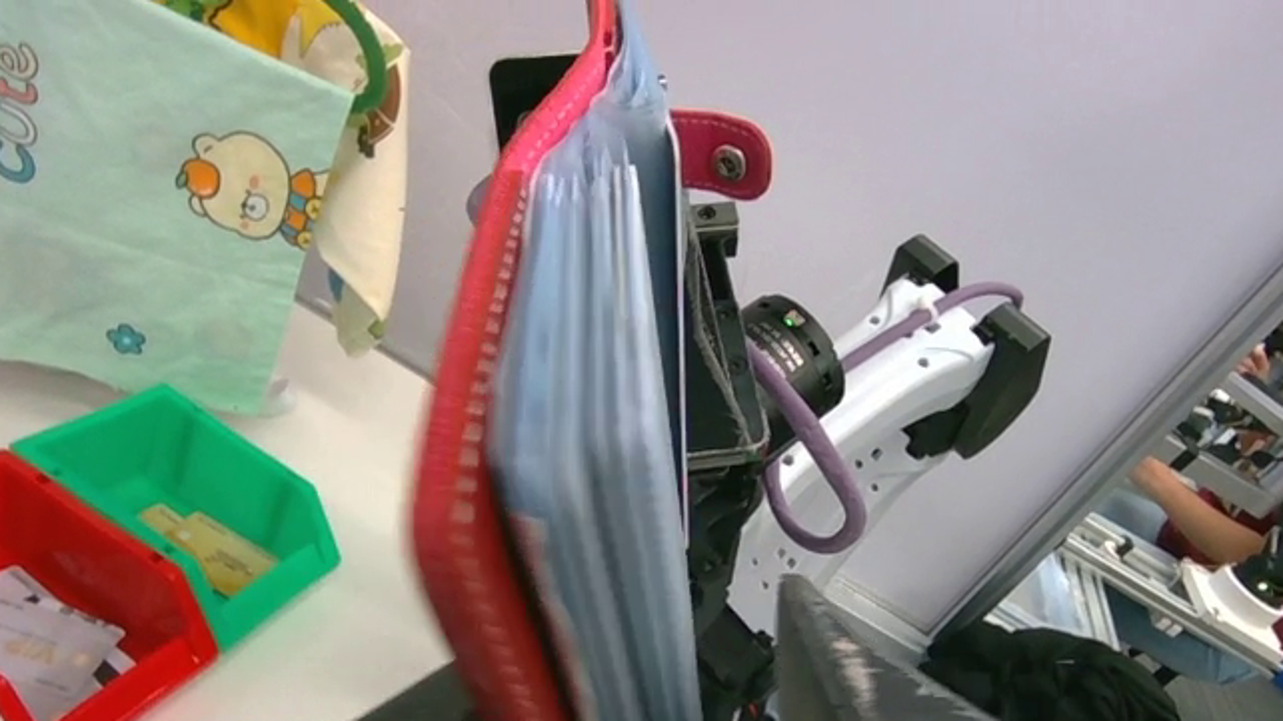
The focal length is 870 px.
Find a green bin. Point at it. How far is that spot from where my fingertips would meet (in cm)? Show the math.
Where the fingertips would meet: pixel (672, 585), depth ≈ 14.9 cm
Green bin: pixel (148, 454), depth ≈ 63.7 cm
Ahead = object depth - fingertip depth = 63.7 - 14.9 = 48.8 cm
Right of the fingertips ≈ -39.6 cm
Down from the fingertips ≈ -3.6 cm
Total distance = √(ahead² + right² + down²) = √(48.8² + (-39.6)² + (-3.6)²) = 62.9 cm
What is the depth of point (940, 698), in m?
0.091
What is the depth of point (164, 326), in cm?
61.7
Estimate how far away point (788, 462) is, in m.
0.409
